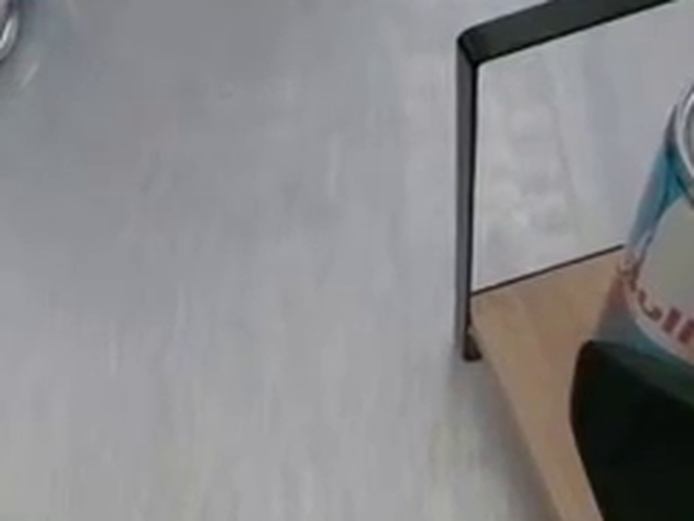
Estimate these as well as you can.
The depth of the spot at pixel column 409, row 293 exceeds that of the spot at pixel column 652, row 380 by 11.6 inches.
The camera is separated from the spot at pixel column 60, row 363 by 15.4 inches.
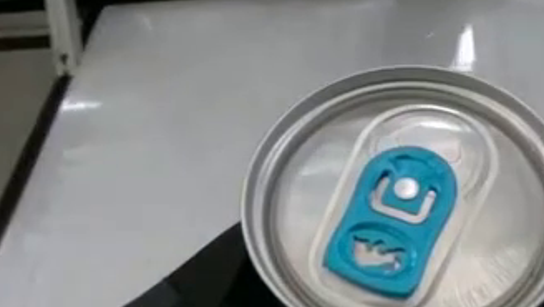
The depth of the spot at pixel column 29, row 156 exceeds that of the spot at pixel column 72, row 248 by 2.8 inches.
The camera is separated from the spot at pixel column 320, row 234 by 3.1 inches.
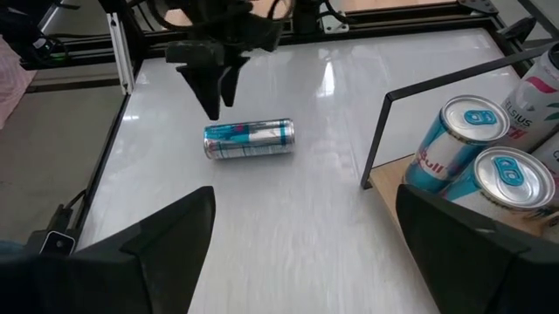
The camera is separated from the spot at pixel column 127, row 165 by 18.5 inches.
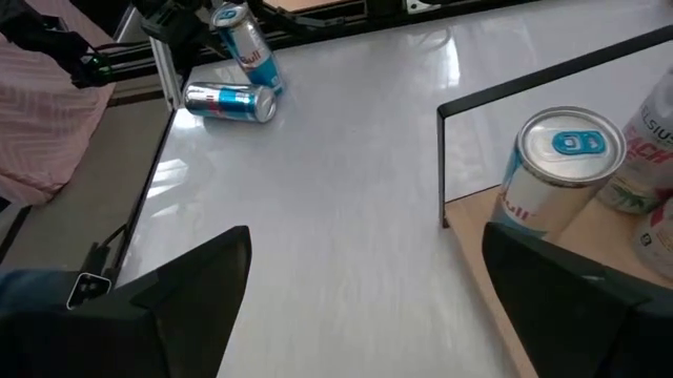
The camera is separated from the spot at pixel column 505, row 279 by 3.7 inches.
